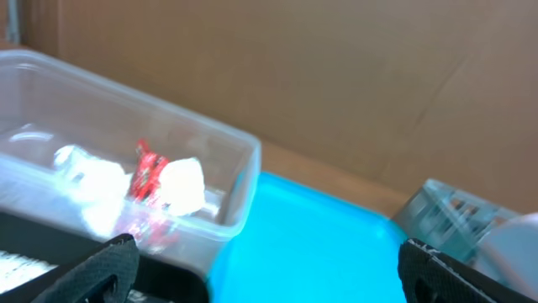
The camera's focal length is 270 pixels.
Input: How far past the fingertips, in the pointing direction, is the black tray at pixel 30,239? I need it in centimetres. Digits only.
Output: 9.2
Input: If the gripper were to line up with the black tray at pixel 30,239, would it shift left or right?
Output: left
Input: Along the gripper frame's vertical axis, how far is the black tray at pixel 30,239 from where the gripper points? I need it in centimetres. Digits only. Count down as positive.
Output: 8.5
